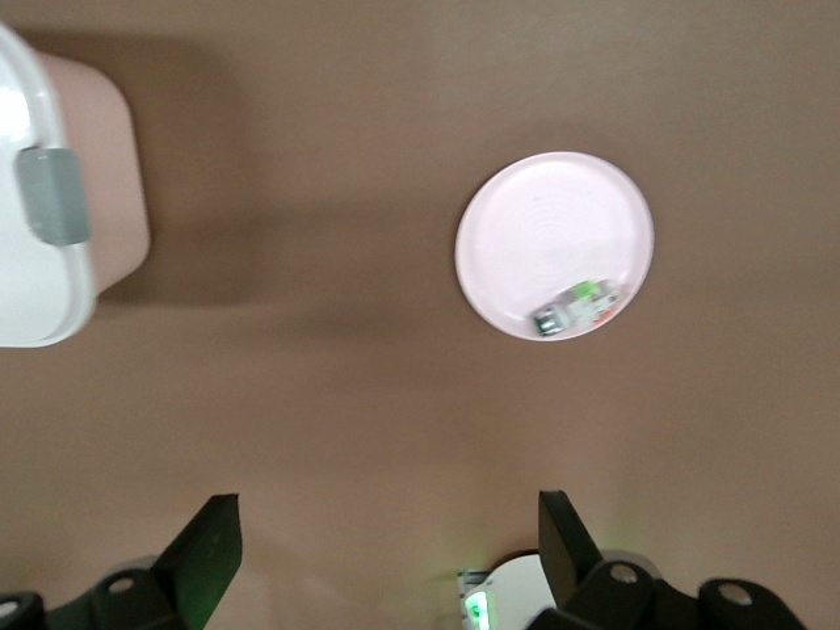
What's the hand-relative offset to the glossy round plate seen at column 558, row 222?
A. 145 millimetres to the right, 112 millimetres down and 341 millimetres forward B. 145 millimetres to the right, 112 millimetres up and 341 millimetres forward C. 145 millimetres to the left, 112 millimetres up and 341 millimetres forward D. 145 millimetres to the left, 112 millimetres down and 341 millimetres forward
B.
